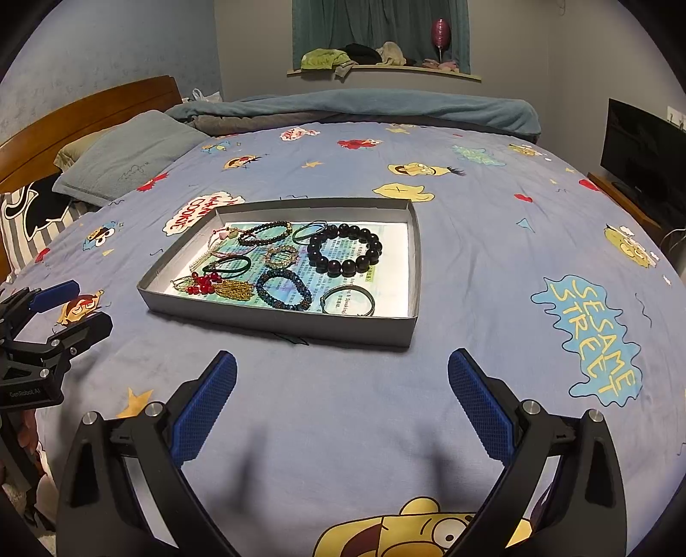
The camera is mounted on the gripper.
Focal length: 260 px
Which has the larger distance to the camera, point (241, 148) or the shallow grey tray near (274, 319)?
Point (241, 148).
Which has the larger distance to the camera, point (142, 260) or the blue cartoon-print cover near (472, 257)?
Point (142, 260).
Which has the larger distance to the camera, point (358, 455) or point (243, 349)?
Point (243, 349).
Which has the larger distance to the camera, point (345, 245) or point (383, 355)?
Point (345, 245).
